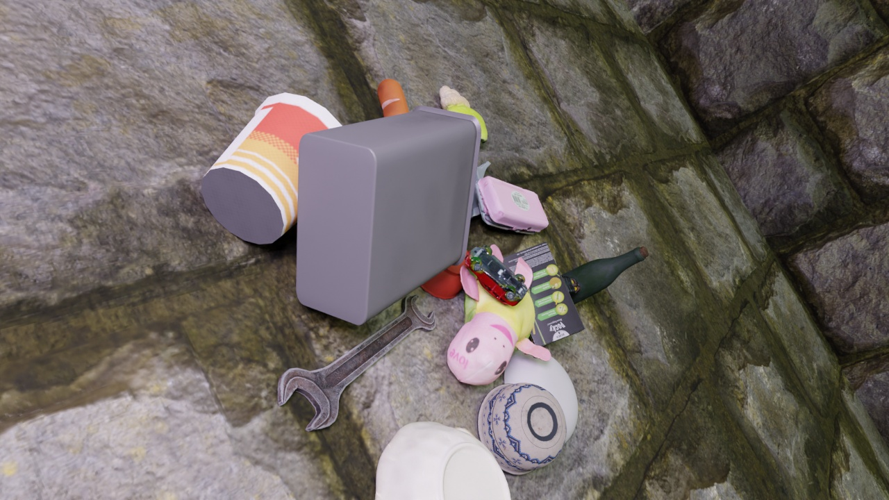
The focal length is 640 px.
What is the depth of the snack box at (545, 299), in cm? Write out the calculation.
Edges: (526, 248), (560, 339)
Physical size ≈ 15.1 cm
Apparent size = √((560 − 526)² + (339 − 248)²) = 97 px
Depth = focal length × physical size ÷ apparent size = 640 × 15.1 ÷ 97 = 99.6 cm
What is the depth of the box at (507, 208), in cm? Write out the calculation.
Edges: (476, 195), (548, 221)
Physical size ≈ 12.7 cm
Apparent size = √((548 − 476)² + (221 − 195)²) = 77 px
Depth = focal length × physical size ÷ apparent size = 640 × 12.7 ÷ 77 = 105.6 cm
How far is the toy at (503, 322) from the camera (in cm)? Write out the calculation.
Edges: (467, 267), (467, 384)
Physical size ≈ 16.1 cm
Apparent size = 384 − 267 = 117 px
Depth = focal length × physical size ÷ apparent size = 640 × 16.1 ÷ 117 = 88.1 cm
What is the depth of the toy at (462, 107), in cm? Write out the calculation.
Edges: (439, 91), (488, 132)
Physical size ≈ 11.0 cm
Apparent size = √((488 − 439)² + (132 − 91)²) = 64 px
Depth = focal length × physical size ÷ apparent size = 640 × 11.0 ÷ 64 = 110.0 cm
